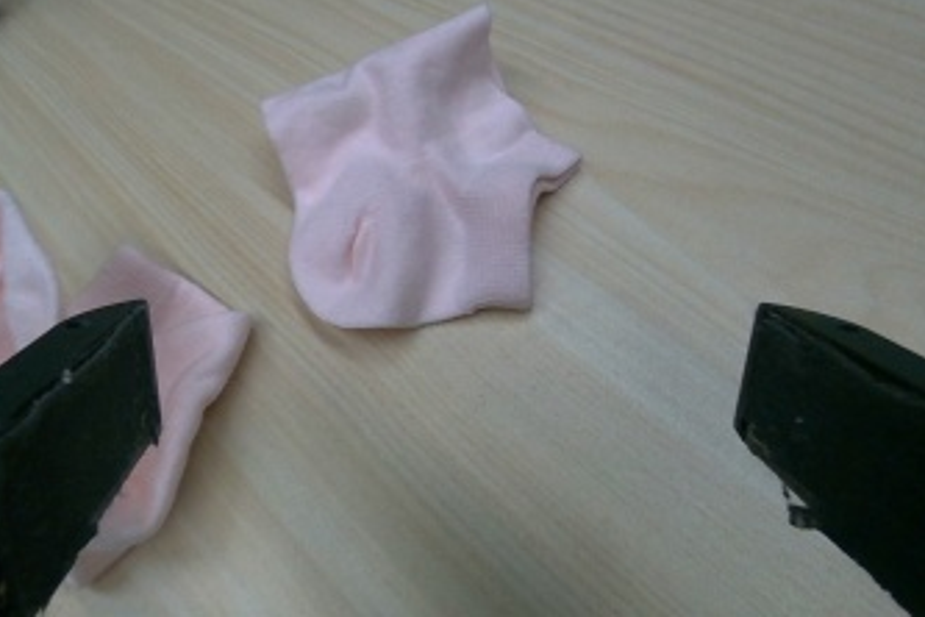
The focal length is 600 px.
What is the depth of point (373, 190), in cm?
17.2
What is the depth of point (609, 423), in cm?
14.7
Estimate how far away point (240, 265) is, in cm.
19.0
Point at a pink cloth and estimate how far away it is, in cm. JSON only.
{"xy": [423, 165], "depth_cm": 17.5}
